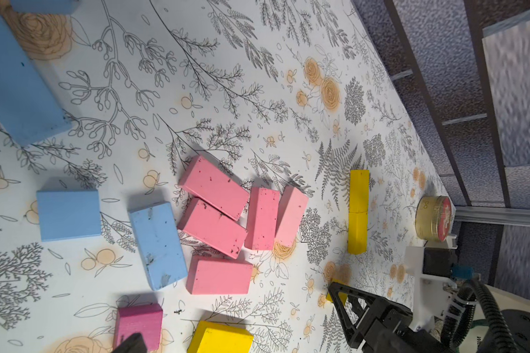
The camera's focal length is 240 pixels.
Query: Would translating the yellow brick seen at (358, 206) in the image's +x direction increase its horizontal distance from the gripper? Write 1 for yes and 0 for no.
Result: 1
Query: Need to move the gripper toward the light blue block seen at (153, 222) — which way sideways should it go?
Result: left
Query: Depth relative to the camera, the light blue block seen at (153, 222) vs the yellow brick seen at (358, 206): closer or farther?
Result: closer
